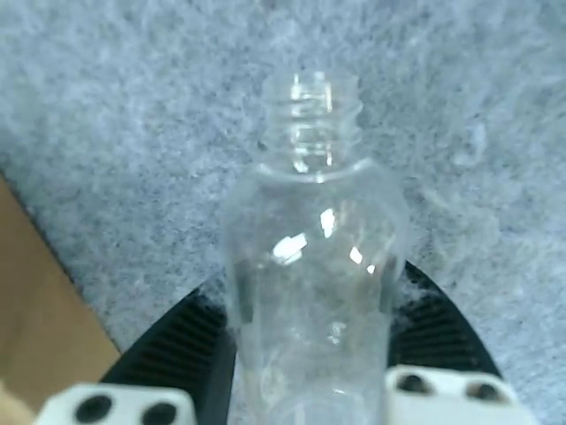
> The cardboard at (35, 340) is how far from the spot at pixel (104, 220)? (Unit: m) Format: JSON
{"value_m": 0.034}
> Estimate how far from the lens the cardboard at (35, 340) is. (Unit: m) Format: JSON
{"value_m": 0.095}
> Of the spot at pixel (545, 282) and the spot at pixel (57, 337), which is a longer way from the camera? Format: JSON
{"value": "spot at pixel (545, 282)"}
